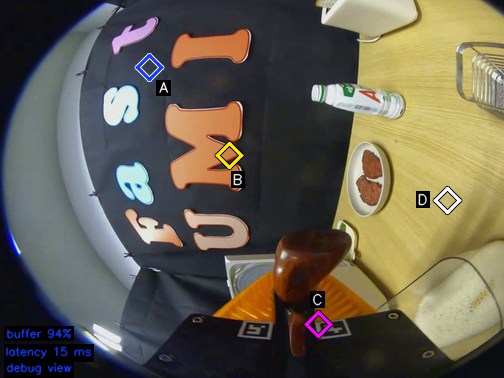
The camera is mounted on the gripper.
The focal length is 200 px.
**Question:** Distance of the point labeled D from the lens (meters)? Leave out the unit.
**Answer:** 0.197

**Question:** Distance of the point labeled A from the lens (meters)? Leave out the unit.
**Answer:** 0.574

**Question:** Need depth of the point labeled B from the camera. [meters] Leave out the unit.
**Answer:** 0.739

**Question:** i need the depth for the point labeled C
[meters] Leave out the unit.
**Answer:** 0.063

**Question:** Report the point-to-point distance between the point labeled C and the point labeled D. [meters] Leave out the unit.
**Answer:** 0.310

